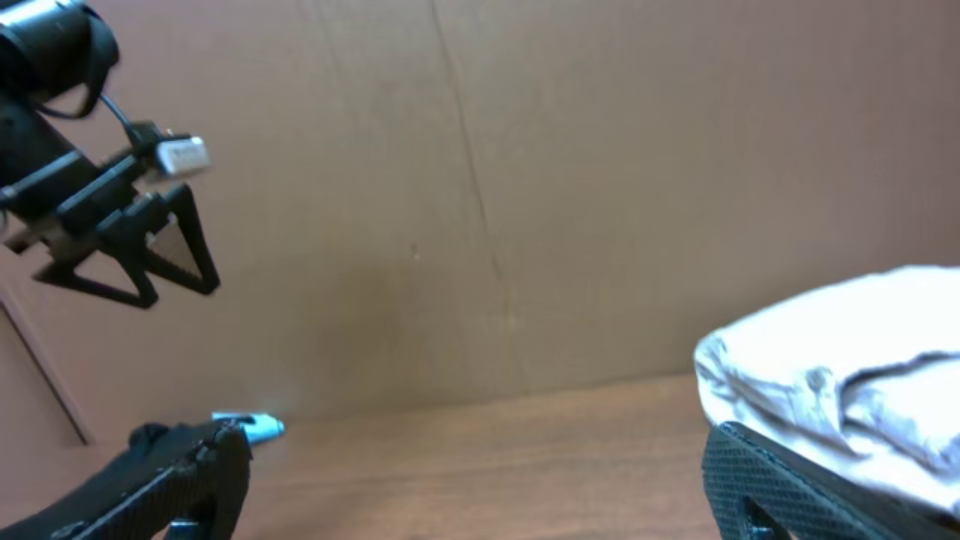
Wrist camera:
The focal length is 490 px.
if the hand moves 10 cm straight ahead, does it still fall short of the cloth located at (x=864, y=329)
Yes.
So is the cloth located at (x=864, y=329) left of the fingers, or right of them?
right
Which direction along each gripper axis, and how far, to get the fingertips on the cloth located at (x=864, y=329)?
31.9 cm right, 14.0 cm down, 27.1 cm forward.
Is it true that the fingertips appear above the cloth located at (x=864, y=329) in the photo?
No.
